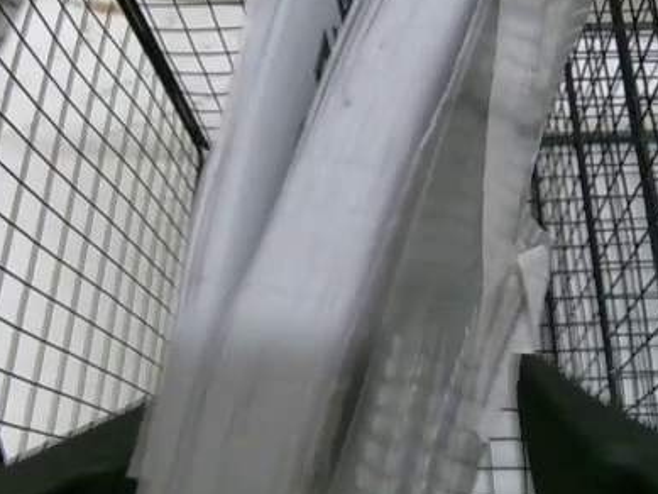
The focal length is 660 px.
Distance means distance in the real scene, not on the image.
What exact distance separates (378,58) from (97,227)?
0.312 meters

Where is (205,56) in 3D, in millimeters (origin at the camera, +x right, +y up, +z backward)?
(-73, 113, -415)

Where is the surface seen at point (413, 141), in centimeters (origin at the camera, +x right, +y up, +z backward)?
(1.2, 1.5, -9.3)

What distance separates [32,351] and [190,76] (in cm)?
17.9

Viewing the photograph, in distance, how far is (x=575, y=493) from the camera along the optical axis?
3.56 inches

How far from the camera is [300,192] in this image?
3.54 inches

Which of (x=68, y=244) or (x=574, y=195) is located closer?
(x=574, y=195)

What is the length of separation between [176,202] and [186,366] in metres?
0.301

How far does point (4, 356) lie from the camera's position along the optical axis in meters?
0.349

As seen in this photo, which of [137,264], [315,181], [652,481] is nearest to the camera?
[652,481]

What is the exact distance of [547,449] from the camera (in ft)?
0.357

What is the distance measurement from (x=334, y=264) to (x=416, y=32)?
3.5 centimetres

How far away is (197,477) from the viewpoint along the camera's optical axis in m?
0.084

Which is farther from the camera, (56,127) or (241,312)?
(56,127)

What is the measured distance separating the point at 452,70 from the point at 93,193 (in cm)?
32.7

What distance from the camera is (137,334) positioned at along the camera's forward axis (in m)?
0.344

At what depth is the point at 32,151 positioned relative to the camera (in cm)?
40.7

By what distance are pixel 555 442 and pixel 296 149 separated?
6.2 centimetres

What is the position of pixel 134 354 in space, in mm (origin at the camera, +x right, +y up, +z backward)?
(-97, -54, -339)

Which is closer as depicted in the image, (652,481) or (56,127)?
(652,481)

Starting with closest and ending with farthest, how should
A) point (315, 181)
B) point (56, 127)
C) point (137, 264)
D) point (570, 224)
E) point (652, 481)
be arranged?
point (652, 481)
point (315, 181)
point (570, 224)
point (137, 264)
point (56, 127)

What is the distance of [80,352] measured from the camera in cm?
34.3

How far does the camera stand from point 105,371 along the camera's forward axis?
337 millimetres
